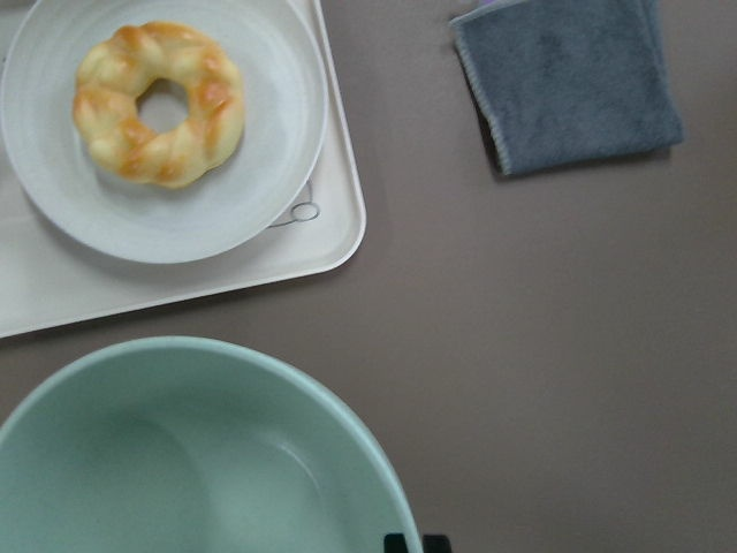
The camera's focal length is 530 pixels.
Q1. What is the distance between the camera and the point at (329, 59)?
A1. Roughly 35.3cm from the viewpoint.

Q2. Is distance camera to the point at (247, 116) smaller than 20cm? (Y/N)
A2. N.

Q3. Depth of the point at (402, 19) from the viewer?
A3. Roughly 36.1cm.

